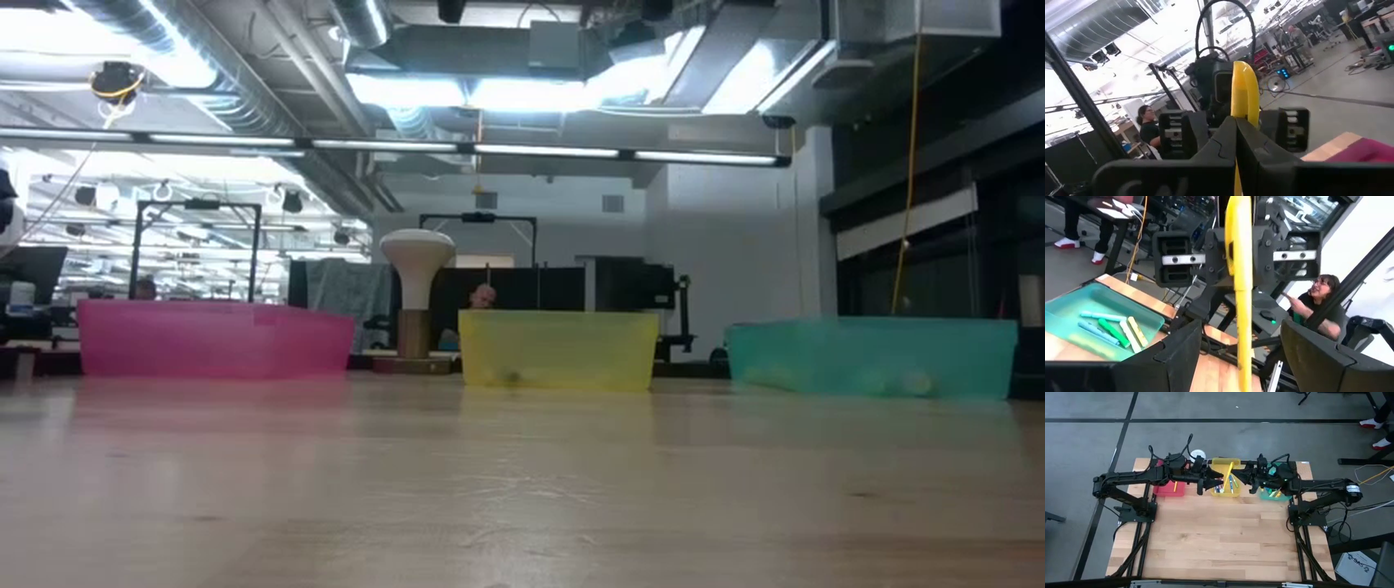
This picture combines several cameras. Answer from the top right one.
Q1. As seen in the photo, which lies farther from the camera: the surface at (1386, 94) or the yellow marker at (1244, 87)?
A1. The surface at (1386, 94).

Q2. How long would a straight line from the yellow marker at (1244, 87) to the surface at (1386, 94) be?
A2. 3.21m.

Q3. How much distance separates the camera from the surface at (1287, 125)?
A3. 0.22m.

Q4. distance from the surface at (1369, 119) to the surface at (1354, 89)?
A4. 1.08m.

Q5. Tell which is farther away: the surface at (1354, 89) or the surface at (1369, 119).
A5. The surface at (1354, 89).

